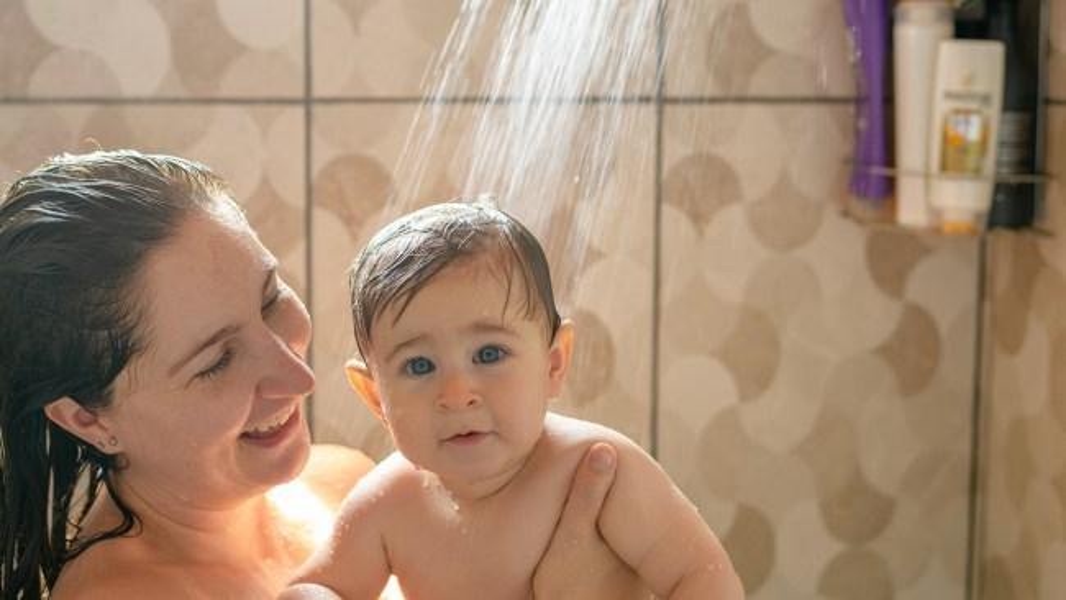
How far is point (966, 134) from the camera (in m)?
1.58
